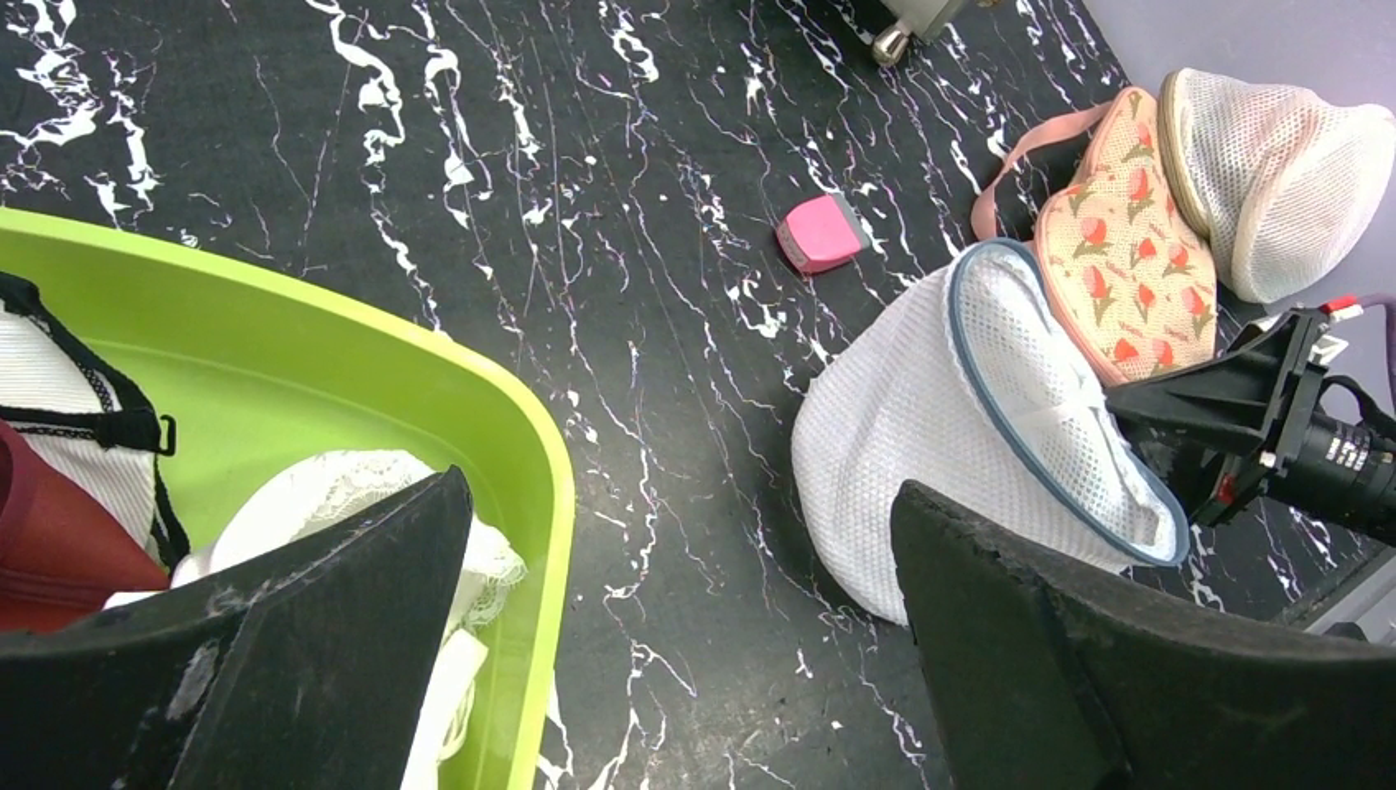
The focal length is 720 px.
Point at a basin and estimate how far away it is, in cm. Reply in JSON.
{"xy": [331, 379], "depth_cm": 30.1}
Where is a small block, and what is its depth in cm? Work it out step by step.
Location: (818, 234)
Opposite edges: (804, 201), (837, 266)
Apparent span = sqrt((837 - 804)^2 + (266 - 201)^2) = 73 px
True span: about 4.6 cm
Distance from the camera = focal length * true span / apparent span = 720 * 4.6 / 73 = 45.4 cm
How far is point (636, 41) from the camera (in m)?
0.471
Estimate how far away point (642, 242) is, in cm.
42.0
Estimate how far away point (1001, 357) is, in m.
0.358
